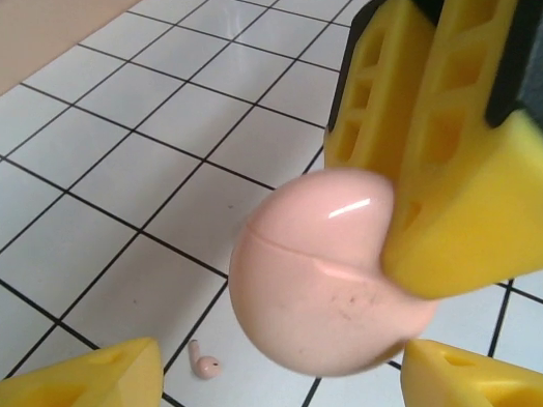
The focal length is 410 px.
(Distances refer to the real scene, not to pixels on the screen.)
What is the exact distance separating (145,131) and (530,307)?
405 millimetres

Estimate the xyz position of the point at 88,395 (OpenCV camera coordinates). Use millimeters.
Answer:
(-30, 32, 67)

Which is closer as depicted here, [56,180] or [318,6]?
[56,180]

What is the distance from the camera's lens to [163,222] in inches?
14.99

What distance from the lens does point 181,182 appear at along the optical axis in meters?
0.410

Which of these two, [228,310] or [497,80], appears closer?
[497,80]

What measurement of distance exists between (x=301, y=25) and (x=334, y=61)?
0.321 feet

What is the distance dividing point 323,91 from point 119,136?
239 millimetres

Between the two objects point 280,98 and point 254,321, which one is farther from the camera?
point 280,98

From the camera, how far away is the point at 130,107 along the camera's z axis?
487 millimetres

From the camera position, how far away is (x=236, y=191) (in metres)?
0.398

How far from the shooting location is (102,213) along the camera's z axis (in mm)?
391

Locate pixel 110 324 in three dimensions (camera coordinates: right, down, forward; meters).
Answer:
(-0.127, 0.096, 0.322)

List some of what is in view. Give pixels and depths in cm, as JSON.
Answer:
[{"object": "charging case", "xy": [323, 270], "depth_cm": 8.2}]

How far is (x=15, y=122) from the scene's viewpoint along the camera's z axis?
48.2 centimetres

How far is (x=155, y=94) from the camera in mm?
499

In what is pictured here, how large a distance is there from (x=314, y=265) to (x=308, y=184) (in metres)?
0.016

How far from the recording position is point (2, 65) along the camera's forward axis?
506 millimetres
